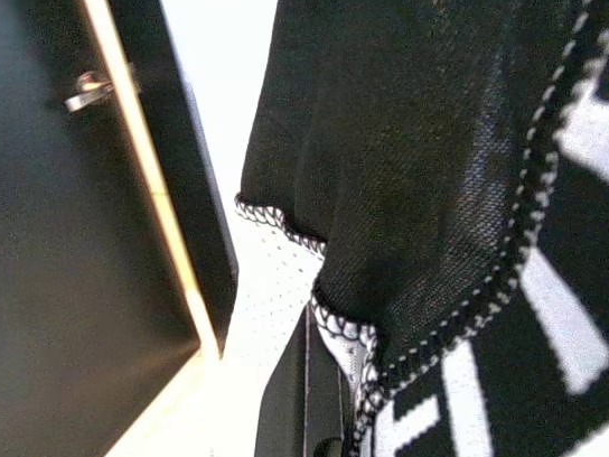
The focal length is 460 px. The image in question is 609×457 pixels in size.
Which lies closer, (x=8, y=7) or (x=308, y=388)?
(x=308, y=388)

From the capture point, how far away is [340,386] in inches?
3.05

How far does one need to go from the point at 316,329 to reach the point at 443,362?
0.074 ft

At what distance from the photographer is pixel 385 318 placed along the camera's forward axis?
0.255ft

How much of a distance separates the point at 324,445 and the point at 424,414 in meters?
0.018

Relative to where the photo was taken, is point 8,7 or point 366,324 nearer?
point 366,324

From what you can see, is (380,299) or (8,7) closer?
(380,299)

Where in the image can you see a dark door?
[56,253]

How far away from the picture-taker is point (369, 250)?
0.080 meters

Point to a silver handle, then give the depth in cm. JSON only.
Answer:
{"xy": [90, 87], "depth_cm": 88.9}

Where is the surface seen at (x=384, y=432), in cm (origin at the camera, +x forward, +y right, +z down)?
(7.1, 1.3, 3.3)

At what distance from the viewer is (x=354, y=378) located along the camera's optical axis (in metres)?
0.077

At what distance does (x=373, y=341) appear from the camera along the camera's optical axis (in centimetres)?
7.7

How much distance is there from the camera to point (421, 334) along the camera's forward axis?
0.258ft

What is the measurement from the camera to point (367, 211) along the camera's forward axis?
0.080 meters

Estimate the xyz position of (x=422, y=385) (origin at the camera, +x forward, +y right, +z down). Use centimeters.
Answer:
(7.6, 2.0, 2.7)

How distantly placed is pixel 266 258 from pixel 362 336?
44 mm

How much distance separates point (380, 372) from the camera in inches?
2.92

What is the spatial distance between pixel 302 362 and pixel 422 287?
2.5 cm
